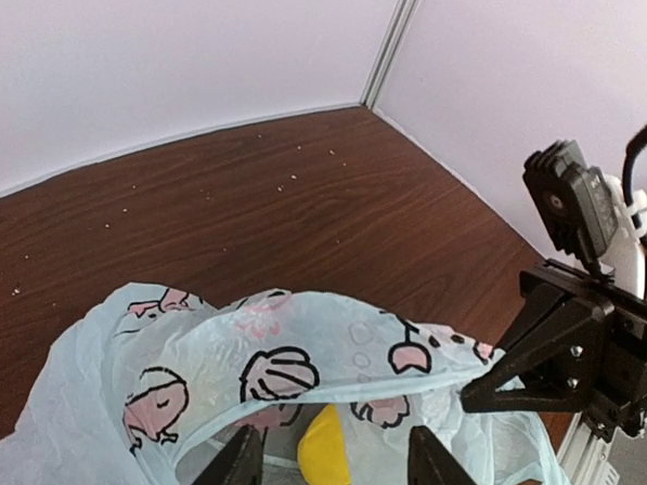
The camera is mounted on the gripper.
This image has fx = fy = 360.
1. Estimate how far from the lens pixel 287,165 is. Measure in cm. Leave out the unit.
56.8
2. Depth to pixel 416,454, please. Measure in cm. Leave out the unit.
7.9
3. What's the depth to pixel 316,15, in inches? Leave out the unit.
22.7
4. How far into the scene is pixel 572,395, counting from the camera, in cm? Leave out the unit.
15.2
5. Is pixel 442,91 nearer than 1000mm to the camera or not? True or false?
True
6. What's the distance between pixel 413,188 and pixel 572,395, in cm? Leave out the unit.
50.2
